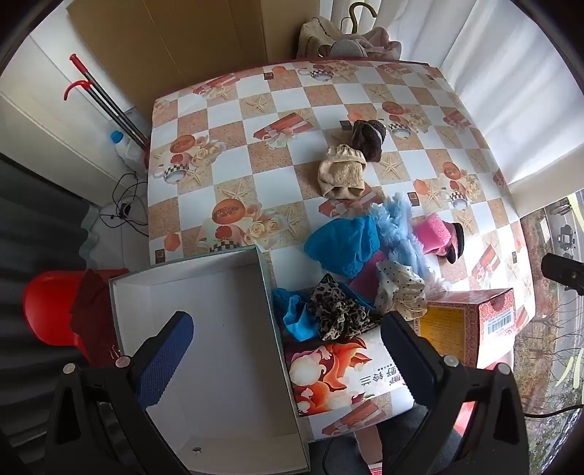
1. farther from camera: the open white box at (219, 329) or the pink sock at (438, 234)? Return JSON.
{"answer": "open white box"}
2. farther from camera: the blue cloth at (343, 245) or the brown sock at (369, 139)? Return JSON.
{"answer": "brown sock"}
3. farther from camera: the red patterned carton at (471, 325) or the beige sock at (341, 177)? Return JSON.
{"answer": "beige sock"}
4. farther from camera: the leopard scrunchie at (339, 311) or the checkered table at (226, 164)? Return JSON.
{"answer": "checkered table"}
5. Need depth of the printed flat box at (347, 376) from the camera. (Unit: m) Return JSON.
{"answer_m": 0.225}
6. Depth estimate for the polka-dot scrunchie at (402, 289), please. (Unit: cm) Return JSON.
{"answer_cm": 24.9}
